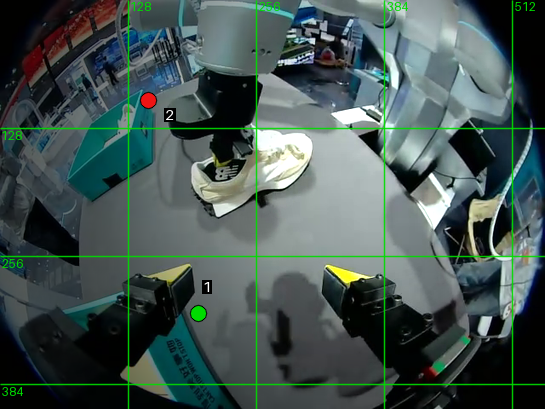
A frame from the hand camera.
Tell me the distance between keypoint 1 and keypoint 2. 105.4 cm.
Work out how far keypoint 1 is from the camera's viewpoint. 27.6 cm.
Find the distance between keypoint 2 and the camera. 72.7 cm.
